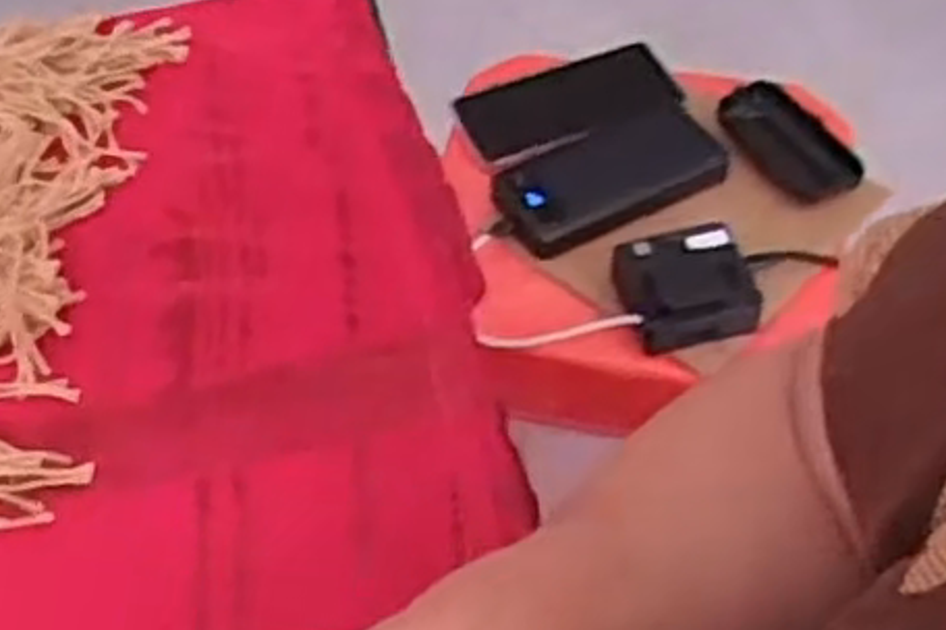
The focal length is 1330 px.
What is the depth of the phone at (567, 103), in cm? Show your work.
Edges: (465, 135), (665, 68)
Real size parallel to the image plane ≈ 15.9 cm
Size in the image = √((665 - 465)² + (135 - 68)²) = 211 px
Distance from the camera = focal length × real size / size in the image = 1330 × 15.9 / 211 = 100.2 cm
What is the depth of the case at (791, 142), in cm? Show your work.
Edges: (734, 87), (844, 194)
Real size parallel to the image plane ≈ 10.9 cm
Size in the image = √((844 - 734)² + (194 - 87)²) = 153 px
Distance from the camera = focal length × real size / size in the image = 1330 × 10.9 / 153 = 94.8 cm
